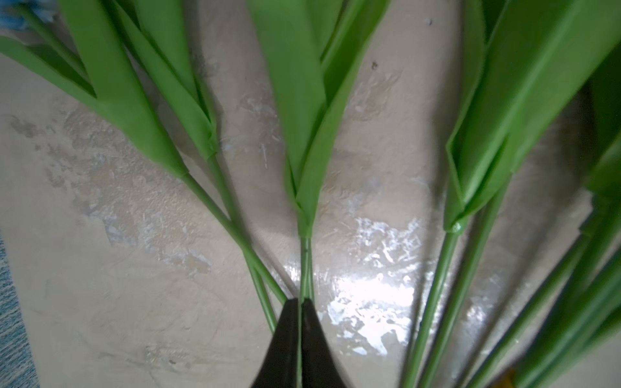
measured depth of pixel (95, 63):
93 mm.
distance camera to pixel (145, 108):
99 mm.
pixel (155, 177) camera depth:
124 mm.
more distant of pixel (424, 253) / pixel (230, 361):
Pixel (230, 361).
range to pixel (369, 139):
103 mm.
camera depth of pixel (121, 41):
96 mm.
